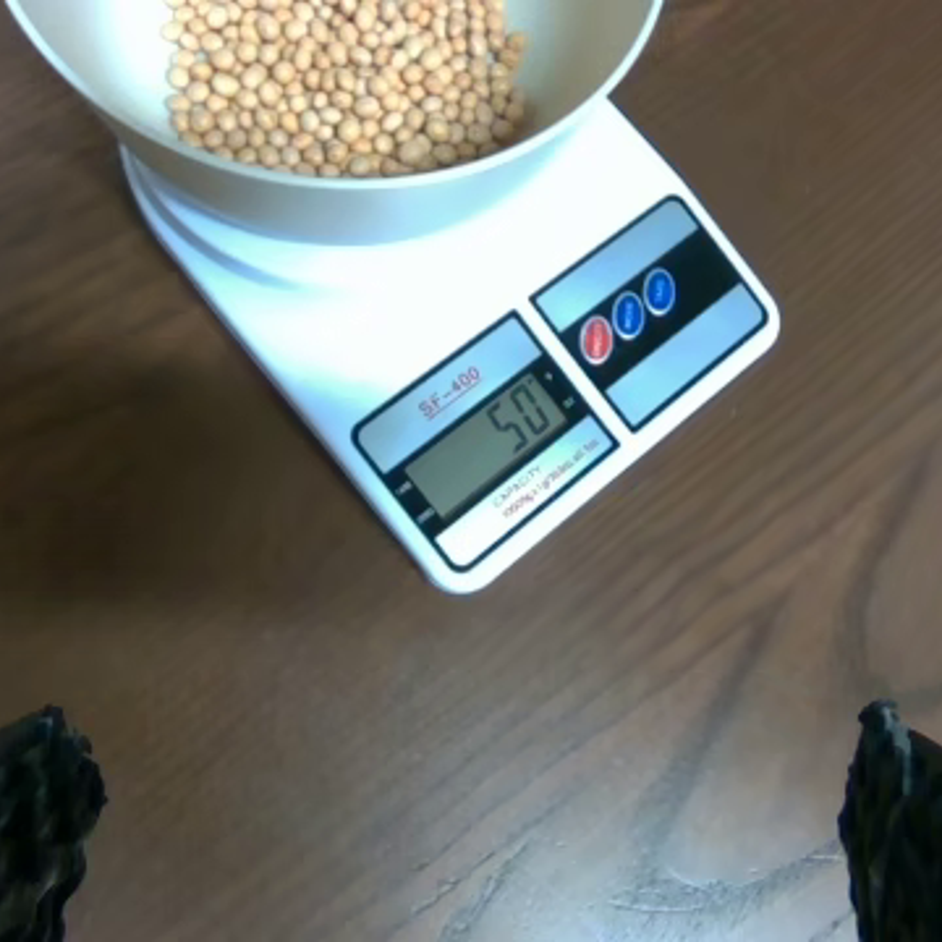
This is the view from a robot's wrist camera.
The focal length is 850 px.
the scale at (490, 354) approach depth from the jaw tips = 188 mm.
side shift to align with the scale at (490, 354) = Right by 4 mm.
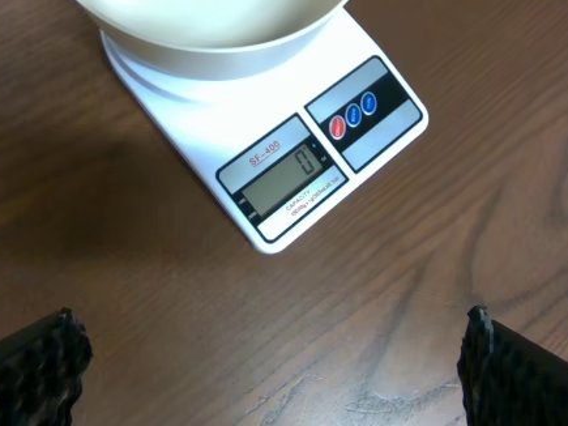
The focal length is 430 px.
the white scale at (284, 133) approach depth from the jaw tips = 190 mm.
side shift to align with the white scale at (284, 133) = Right by 4 mm.
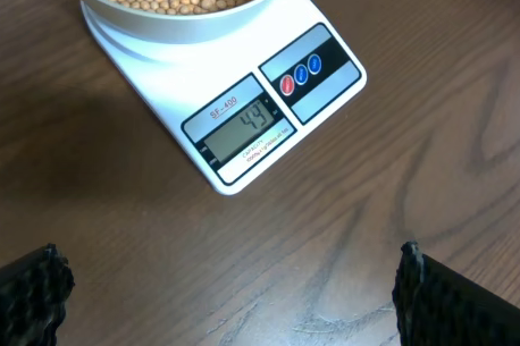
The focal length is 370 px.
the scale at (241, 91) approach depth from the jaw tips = 188 mm.
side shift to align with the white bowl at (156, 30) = Left by 43 mm.
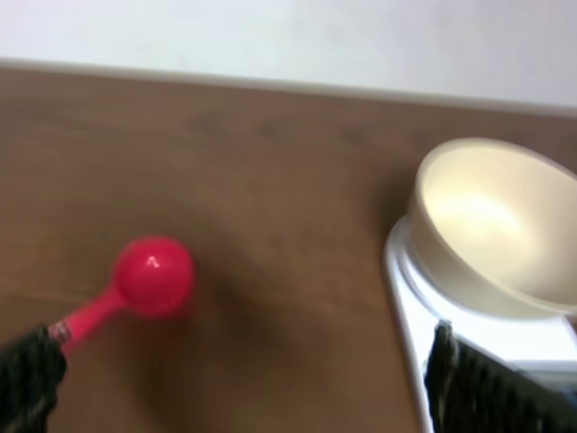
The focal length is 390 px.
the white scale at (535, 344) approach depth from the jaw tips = 173 mm.
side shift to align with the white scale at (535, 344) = Right by 240 mm.
